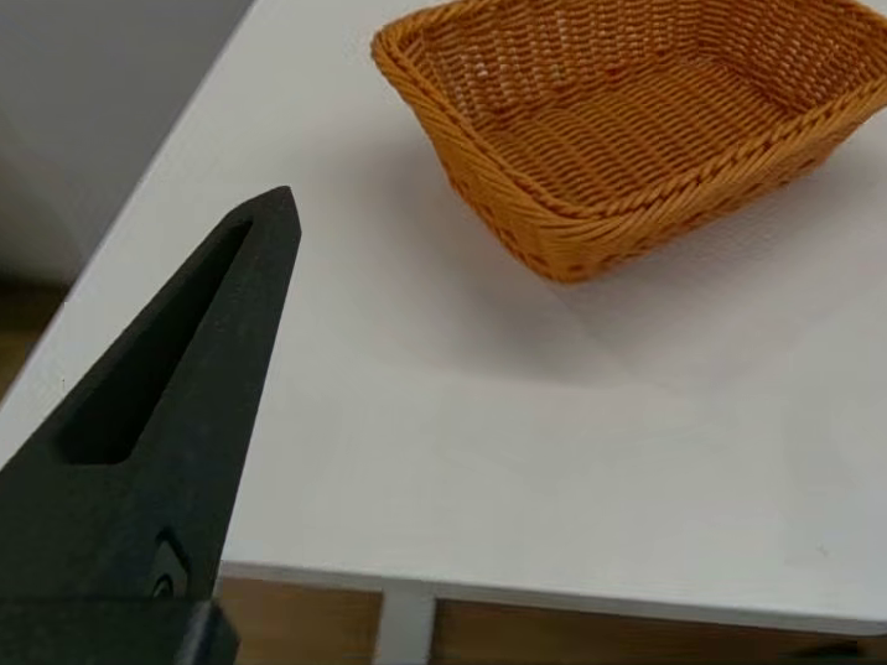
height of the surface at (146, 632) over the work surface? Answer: ~270 mm
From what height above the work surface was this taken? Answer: ~333 mm
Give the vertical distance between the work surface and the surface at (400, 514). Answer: ~0 mm
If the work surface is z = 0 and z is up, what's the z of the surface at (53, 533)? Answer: ~265 mm
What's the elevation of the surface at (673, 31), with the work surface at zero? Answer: ~30 mm
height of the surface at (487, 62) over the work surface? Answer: ~52 mm
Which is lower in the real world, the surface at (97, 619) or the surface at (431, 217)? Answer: The surface at (431, 217)
